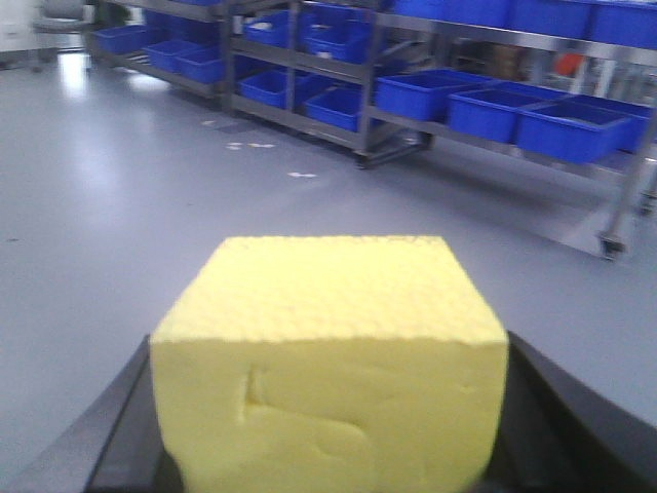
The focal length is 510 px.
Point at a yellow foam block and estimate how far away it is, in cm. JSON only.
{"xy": [324, 365], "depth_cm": 8.0}
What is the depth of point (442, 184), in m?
2.752
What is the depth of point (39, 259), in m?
1.966
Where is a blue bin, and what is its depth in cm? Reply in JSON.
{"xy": [578, 134], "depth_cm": 201.9}
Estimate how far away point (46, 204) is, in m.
2.364
